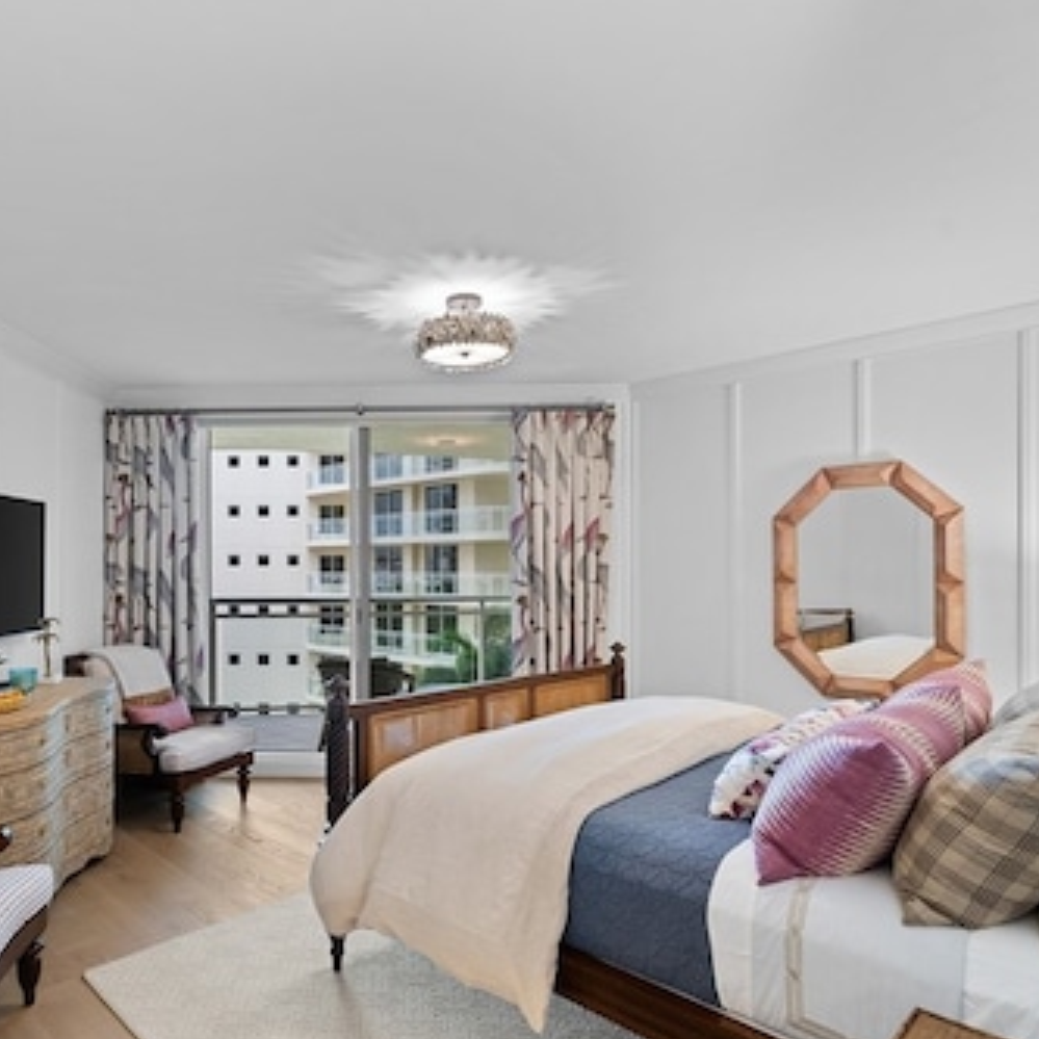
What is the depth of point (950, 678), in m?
2.416
